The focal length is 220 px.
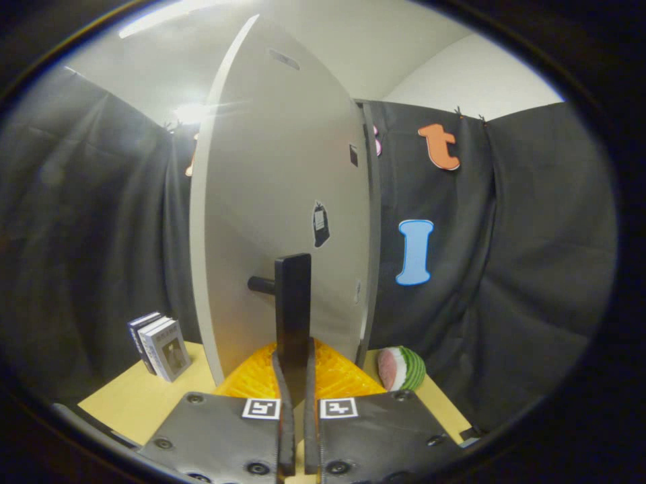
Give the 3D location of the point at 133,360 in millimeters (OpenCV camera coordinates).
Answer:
(-838, 613, 560)

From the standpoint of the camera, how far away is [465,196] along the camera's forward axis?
813 mm

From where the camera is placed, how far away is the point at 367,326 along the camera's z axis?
1.406 feet

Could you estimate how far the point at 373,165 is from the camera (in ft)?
1.312

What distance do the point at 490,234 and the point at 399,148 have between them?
0.605 m

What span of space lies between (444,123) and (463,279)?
33.39 inches

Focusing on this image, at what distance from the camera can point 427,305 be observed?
2.824 feet

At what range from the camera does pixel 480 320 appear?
0.806 m

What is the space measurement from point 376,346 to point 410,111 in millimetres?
1268

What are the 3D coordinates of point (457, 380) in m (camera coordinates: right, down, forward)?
(0.782, 0.854, 0.799)

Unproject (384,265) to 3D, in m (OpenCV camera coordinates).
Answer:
(0.249, 0.104, 0.858)

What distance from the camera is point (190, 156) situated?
0.942 m

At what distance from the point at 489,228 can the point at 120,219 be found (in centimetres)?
166.4

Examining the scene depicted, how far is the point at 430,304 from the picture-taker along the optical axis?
85.9cm

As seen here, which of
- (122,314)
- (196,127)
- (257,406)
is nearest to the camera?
(257,406)

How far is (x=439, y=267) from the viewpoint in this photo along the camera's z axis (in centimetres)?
84.6

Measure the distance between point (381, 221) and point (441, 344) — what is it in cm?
80.0

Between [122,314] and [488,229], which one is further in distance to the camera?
[488,229]

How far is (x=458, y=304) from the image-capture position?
863mm

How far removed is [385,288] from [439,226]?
37.6 centimetres

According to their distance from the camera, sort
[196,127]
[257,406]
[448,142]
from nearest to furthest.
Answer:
[257,406] < [448,142] < [196,127]

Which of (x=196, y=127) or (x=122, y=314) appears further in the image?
(x=196, y=127)

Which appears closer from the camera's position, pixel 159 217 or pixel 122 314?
pixel 122 314
